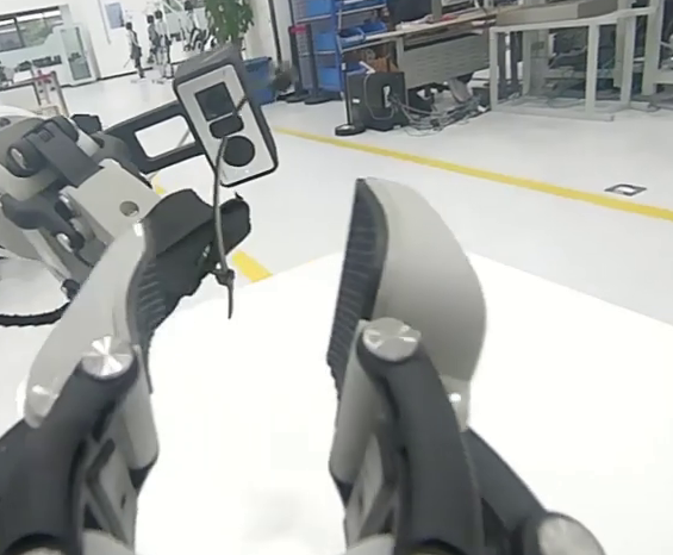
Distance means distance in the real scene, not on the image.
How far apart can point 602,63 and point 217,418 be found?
14.061 feet

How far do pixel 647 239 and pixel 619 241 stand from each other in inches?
3.49

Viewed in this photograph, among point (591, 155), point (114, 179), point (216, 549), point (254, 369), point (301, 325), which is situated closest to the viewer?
point (114, 179)

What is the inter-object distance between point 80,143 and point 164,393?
412mm

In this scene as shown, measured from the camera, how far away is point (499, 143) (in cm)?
352.4

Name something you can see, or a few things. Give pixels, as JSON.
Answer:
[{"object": "tie", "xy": [224, 262]}]

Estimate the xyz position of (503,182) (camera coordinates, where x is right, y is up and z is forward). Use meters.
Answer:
(0.831, 0.516, 2.930)

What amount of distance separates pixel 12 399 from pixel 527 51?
419.5 cm

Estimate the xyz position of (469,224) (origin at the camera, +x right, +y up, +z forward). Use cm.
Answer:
(57.3, 26.1, 255.1)

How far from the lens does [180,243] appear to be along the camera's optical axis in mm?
155

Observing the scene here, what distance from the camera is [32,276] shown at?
2.442 meters

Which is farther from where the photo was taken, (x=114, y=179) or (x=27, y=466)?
(x=114, y=179)

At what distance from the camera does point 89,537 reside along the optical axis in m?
0.065

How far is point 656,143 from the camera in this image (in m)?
3.150

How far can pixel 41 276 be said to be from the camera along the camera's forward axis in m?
2.439

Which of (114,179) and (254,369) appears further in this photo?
(254,369)

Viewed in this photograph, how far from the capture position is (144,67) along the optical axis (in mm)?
6198

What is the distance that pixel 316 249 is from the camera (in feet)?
8.097
